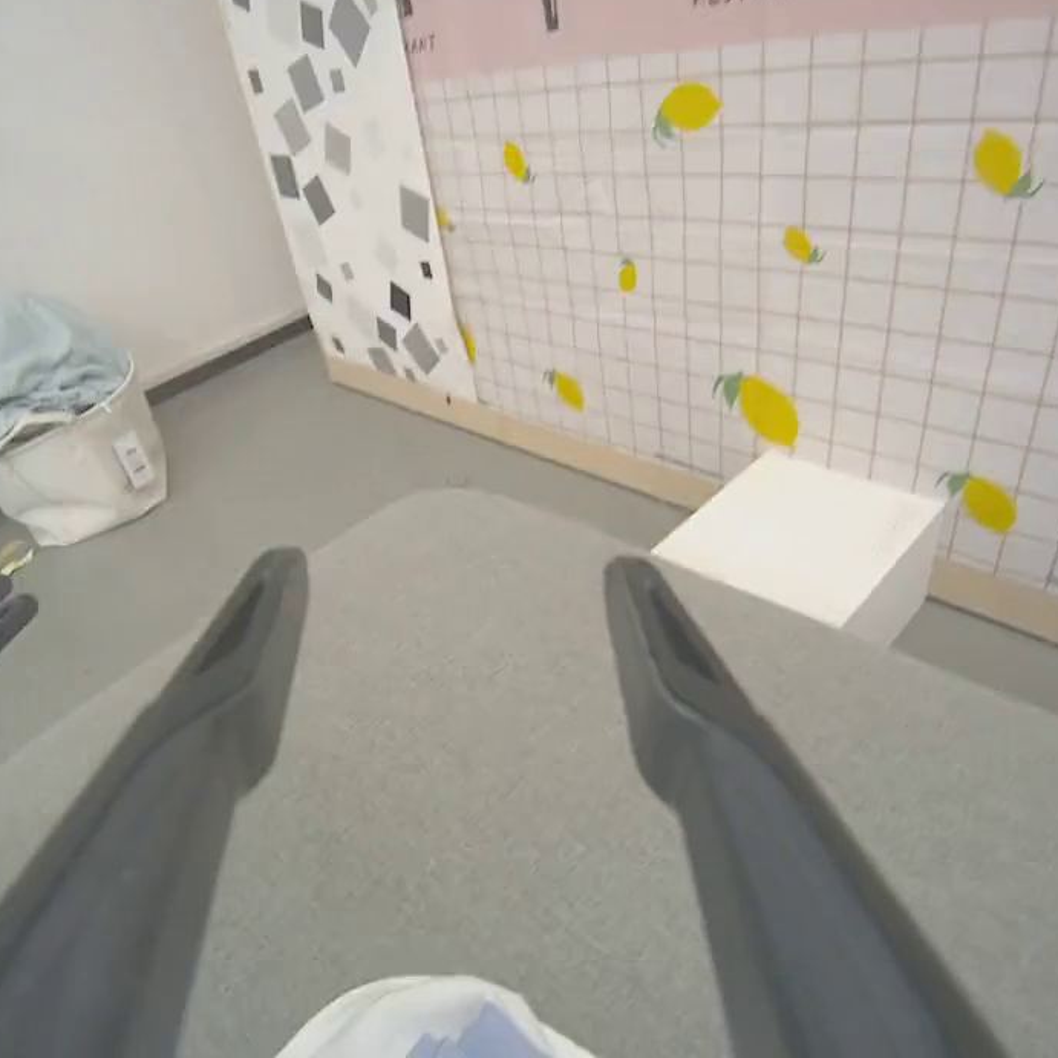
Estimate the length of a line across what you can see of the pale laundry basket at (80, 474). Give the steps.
Actual size ≈ 23.2 cm
Opposite edges: (50, 413), (107, 528)
Size in the image = √((107 − 50)² + (528 − 413)²) = 128 px
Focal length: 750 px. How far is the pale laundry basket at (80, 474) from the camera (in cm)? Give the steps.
Distance from the camera = focal length × actual size ÷ size in the image = 750 × 23.2 ÷ 128 = 135.9 cm
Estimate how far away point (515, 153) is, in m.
0.992
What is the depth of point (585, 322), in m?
1.048
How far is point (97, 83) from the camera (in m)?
1.555
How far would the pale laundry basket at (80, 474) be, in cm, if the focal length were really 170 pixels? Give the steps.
Distance from the camera = focal length × actual size ÷ size in the image = 170 × 23.2 ÷ 128 = 30.8 cm
